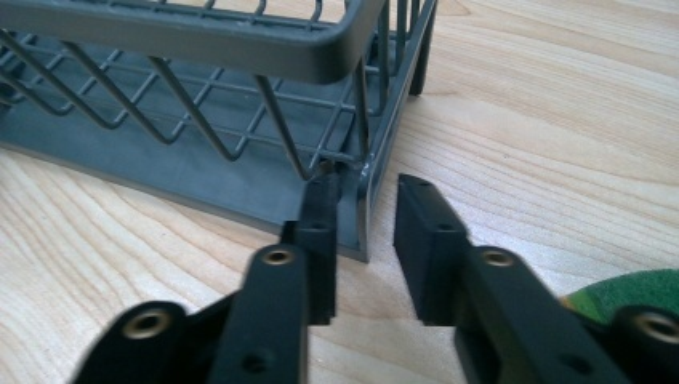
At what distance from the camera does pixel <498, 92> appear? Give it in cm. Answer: 17.4
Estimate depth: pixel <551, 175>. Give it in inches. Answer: 5.9
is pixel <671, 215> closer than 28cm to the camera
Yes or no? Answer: Yes
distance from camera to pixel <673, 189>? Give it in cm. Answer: 14.0
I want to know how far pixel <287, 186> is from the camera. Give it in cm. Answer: 13.8
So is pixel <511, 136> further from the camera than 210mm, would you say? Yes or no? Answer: No
